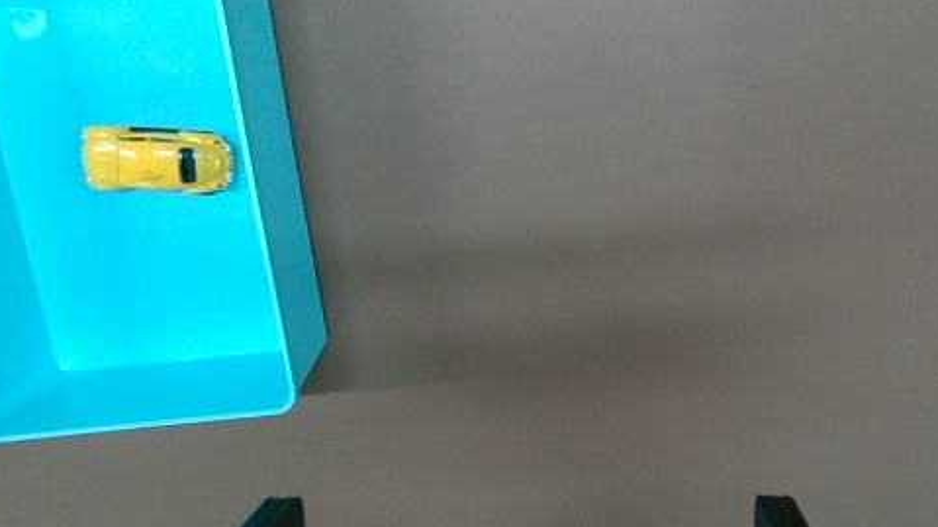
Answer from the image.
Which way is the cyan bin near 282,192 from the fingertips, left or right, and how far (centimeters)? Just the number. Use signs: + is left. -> 20.0
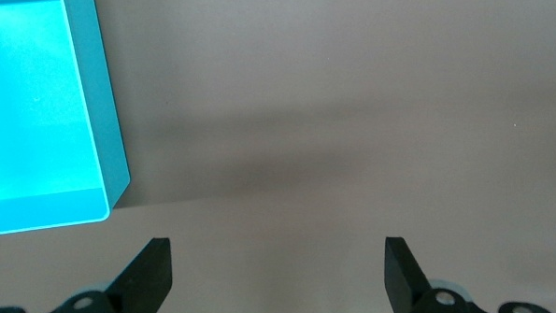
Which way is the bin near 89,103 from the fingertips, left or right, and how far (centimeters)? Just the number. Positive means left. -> 26.6
